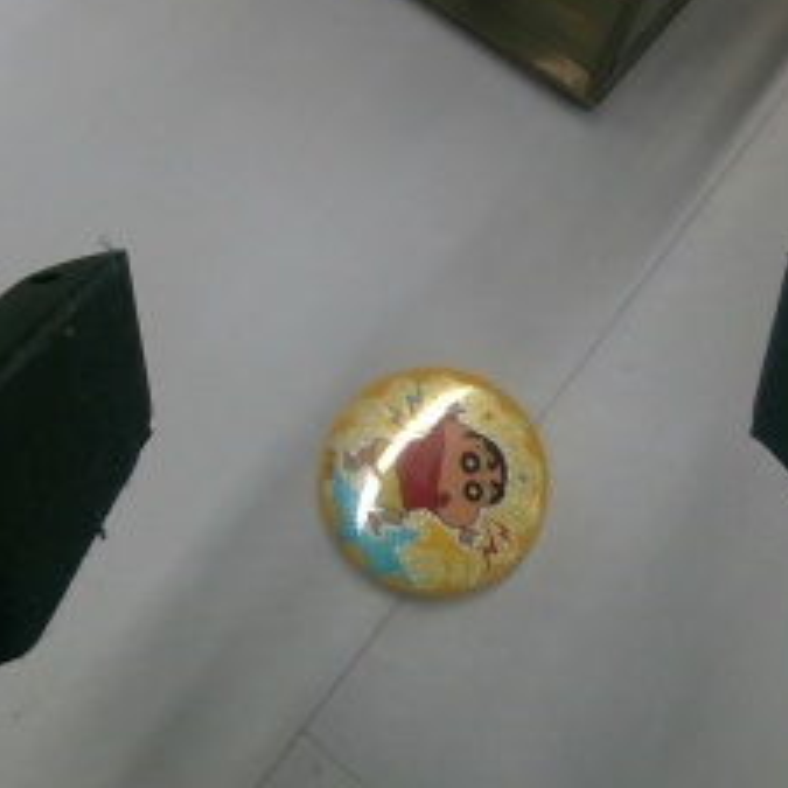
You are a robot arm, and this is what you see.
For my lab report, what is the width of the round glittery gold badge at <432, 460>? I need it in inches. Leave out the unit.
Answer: 1.7
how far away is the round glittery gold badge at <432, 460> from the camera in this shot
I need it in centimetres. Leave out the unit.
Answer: 14.5
